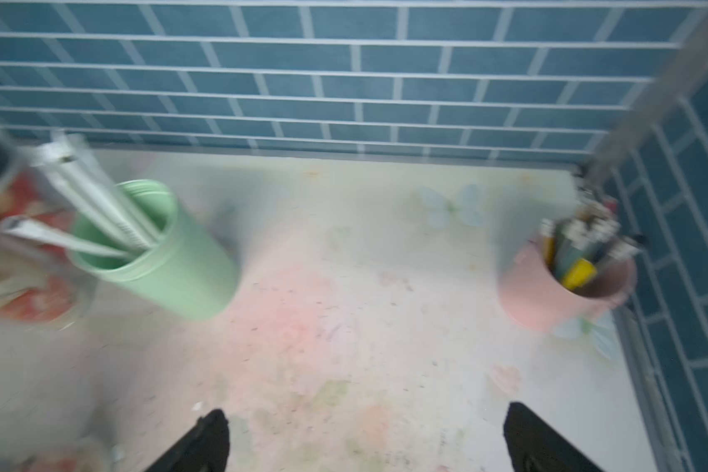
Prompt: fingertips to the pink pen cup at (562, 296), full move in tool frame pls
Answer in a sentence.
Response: The gripper should go 0.213 meters to the right, 0.080 meters down and 0.189 meters forward.

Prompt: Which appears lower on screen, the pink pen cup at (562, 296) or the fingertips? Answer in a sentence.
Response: In the photo, the fingertips appear lower than the pink pen cup at (562, 296).

